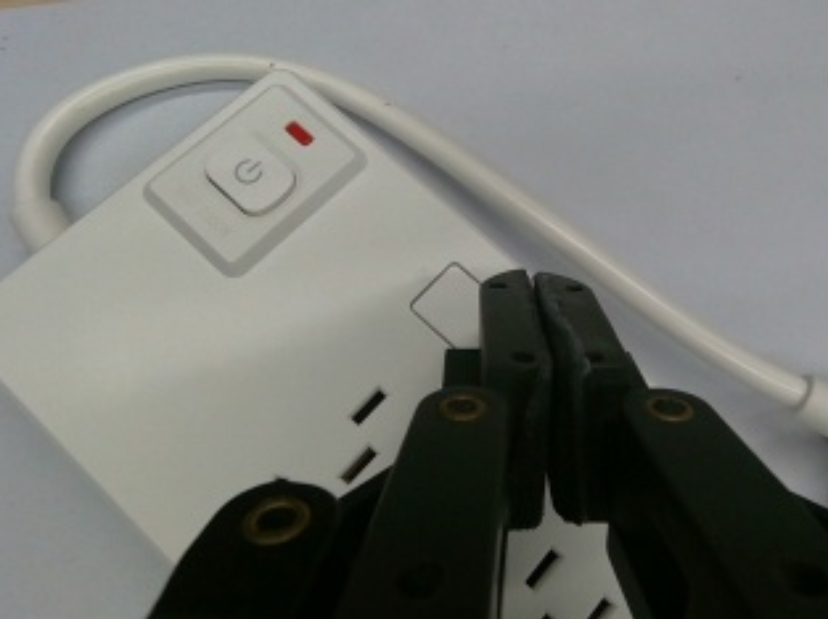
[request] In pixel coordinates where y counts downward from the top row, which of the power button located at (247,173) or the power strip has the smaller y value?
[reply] The power button
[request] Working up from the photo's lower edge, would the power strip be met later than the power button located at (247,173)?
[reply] No
